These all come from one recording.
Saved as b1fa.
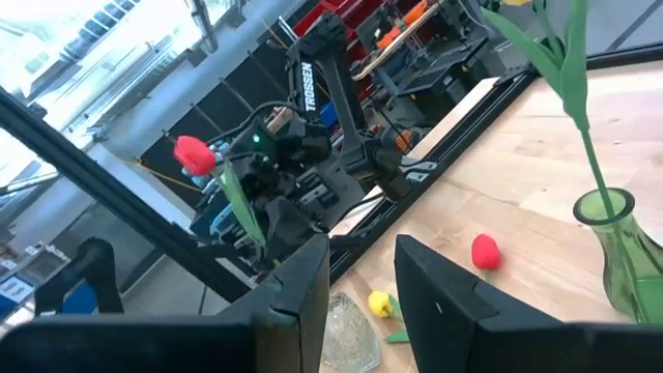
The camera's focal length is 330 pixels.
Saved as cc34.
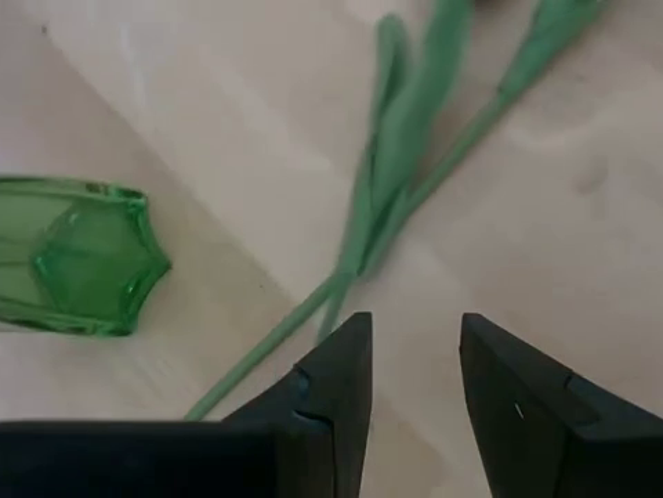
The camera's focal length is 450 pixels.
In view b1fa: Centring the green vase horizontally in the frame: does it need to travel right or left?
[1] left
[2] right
[1] left
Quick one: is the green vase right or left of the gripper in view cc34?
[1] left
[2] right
[1] left
